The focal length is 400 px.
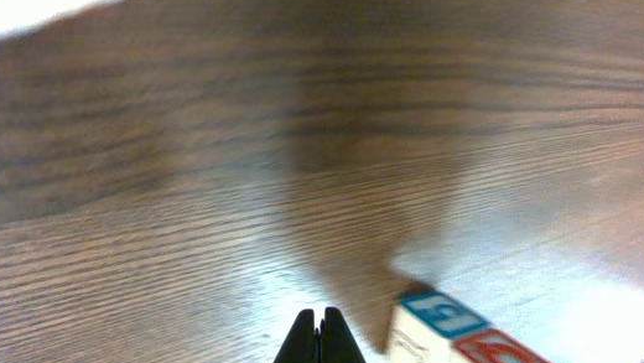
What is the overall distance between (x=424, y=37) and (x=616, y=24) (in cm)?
13.2

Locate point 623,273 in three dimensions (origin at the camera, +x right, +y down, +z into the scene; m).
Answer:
(0.240, 0.073, 0.315)

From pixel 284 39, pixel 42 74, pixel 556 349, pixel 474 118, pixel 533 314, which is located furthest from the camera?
pixel 556 349

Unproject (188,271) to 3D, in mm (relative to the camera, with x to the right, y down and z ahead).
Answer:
(-39, 27, 118)

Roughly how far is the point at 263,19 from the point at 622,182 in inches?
10.47

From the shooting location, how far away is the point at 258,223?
12.6cm

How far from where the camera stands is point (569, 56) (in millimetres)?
188

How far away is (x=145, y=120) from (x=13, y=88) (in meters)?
0.027

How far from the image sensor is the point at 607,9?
0.632 feet

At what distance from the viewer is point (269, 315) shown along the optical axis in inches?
5.48

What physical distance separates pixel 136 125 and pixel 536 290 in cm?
24.2

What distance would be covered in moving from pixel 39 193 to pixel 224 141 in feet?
0.150

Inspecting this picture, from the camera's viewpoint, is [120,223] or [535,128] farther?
[535,128]

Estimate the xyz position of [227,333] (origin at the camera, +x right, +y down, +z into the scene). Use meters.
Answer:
(-0.031, 0.051, 0.132)

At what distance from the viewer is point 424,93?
146 mm

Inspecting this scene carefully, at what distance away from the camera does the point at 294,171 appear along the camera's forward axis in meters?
0.127

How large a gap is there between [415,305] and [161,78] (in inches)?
5.32

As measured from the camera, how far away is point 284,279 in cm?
13.8

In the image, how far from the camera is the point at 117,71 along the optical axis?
94mm

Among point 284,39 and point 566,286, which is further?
point 566,286

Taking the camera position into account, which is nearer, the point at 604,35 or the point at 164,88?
the point at 164,88

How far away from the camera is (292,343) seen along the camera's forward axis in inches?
2.97

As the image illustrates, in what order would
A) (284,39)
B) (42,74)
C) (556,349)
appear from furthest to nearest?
1. (556,349)
2. (284,39)
3. (42,74)
